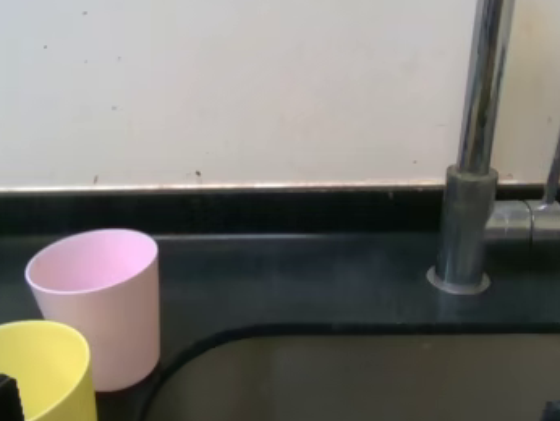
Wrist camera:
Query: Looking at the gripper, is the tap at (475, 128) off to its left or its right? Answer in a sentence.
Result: Measured against the claw, the tap at (475, 128) lies right.
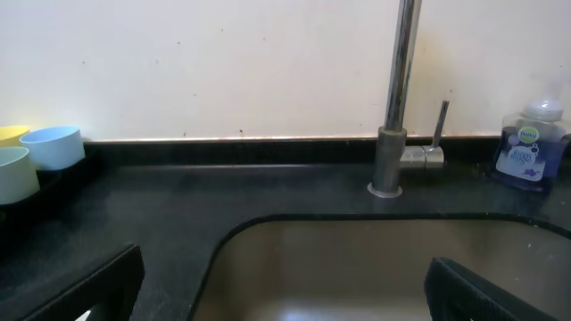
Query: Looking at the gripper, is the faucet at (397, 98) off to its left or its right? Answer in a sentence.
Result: Measured against the claw, the faucet at (397, 98) lies right.
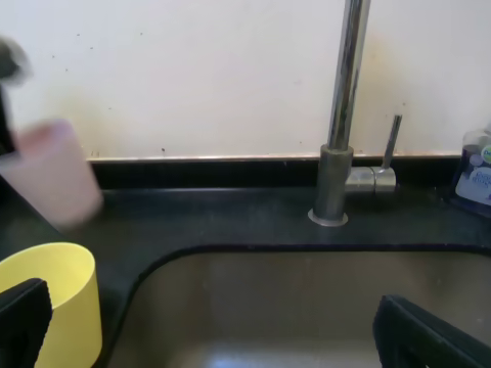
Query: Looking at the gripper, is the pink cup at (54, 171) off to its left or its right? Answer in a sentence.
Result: Measured against the claw, the pink cup at (54, 171) lies left.
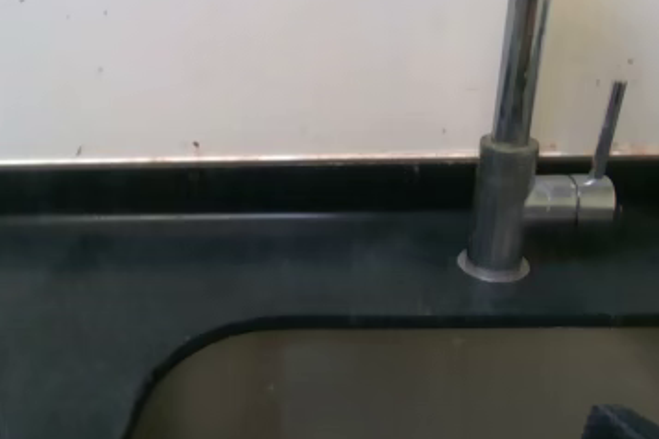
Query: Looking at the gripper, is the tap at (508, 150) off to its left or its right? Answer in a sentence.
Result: Measured against the claw, the tap at (508, 150) lies right.
